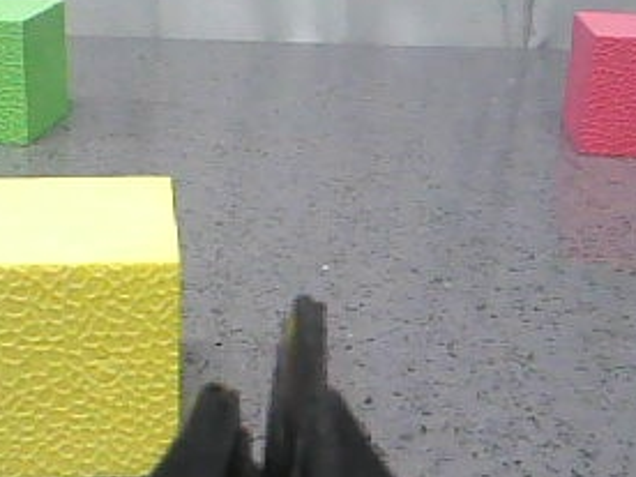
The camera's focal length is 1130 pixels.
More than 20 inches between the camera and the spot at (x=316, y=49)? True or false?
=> true
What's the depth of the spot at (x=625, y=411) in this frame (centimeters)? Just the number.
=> 33.2
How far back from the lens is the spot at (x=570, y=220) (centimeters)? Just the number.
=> 47.8
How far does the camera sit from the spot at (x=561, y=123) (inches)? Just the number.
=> 24.3
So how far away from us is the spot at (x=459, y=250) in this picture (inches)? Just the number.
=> 17.4
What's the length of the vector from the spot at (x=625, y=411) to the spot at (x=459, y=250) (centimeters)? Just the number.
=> 12.3
